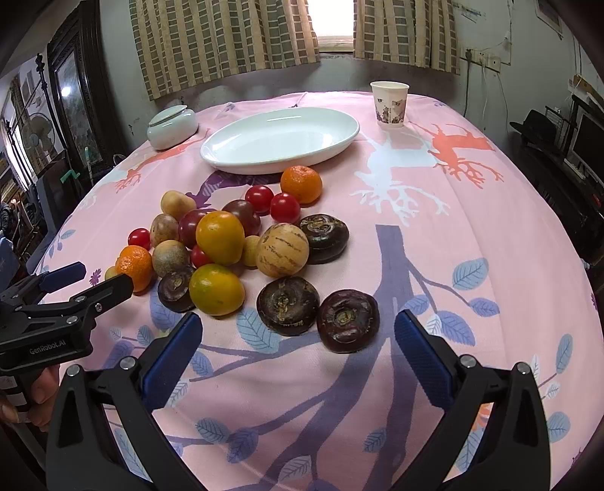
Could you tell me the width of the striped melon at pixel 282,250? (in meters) about 0.038 m
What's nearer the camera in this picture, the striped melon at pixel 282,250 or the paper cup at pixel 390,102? the striped melon
